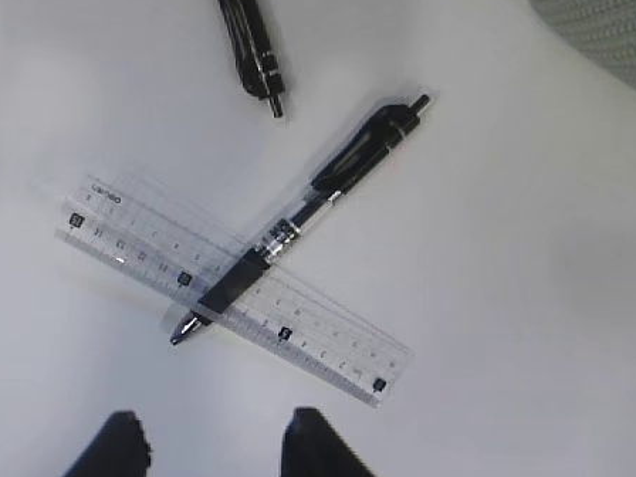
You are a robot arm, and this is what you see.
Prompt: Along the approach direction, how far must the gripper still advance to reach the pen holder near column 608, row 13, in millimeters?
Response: That'd be 139 millimeters.

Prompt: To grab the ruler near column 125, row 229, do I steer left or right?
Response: Left, no doubt.

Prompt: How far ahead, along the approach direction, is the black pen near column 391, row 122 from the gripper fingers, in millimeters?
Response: Approximately 182 millimeters.

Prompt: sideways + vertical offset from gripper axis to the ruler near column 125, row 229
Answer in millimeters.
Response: It's 32 millimeters left and 28 millimeters down in the gripper's frame.

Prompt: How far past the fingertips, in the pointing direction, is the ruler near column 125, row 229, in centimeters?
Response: Roughly 18.0 centimeters ahead of the tips.

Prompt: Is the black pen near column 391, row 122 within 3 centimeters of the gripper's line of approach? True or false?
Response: false

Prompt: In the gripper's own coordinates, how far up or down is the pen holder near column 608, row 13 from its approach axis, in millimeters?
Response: You'd move 59 millimeters up.

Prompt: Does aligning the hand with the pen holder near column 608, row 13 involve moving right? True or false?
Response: true

